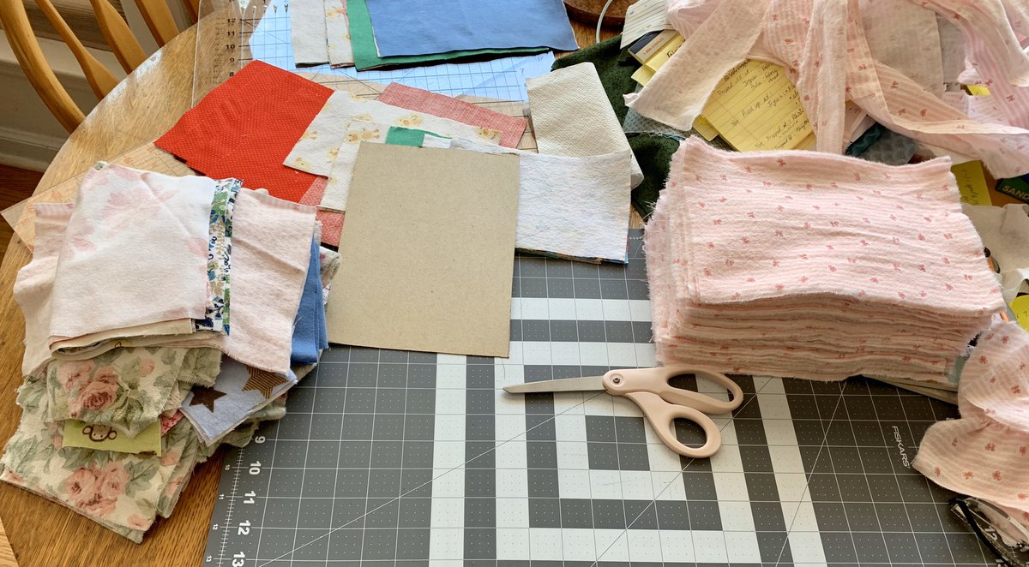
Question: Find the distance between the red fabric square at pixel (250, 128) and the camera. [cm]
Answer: 106.3

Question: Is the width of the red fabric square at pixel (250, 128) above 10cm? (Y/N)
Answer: Y.

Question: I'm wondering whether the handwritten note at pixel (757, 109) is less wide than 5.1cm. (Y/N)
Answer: N.

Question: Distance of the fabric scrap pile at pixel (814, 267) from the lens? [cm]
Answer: 88.0

